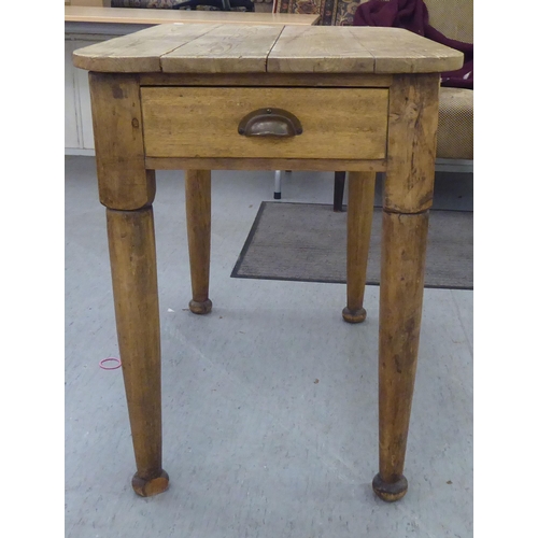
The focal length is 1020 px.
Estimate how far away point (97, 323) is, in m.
2.550
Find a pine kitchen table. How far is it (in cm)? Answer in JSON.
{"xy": [267, 130], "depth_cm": 166.4}
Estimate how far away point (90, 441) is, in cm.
204.9
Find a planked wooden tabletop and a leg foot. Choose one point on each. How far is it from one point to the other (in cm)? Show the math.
Planked wooden tabletop: pixel (270, 50), depth ≈ 172.9 cm
Leg foot: pixel (151, 484), depth ≈ 190.1 cm
Gap in the image plane ≈ 80.1 cm
Depth gap = 190.1 − 172.9 = 17.2 cm
Straight-line distance = √(gap in the image plane² + depth gap²) = √(80.1² + 17.2²) = 81.9 cm
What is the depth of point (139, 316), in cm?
180.8
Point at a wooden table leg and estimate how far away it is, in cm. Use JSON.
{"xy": [405, 268], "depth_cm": 175.7}
